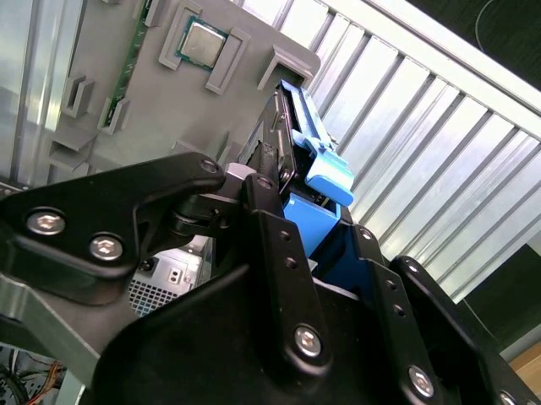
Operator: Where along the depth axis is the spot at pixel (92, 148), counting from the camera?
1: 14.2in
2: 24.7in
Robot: 1: 14.2in
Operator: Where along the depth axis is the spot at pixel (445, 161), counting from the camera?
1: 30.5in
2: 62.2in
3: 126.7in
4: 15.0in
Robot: 4: 15.0in
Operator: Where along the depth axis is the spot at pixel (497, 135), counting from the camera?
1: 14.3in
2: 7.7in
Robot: 1: 14.3in
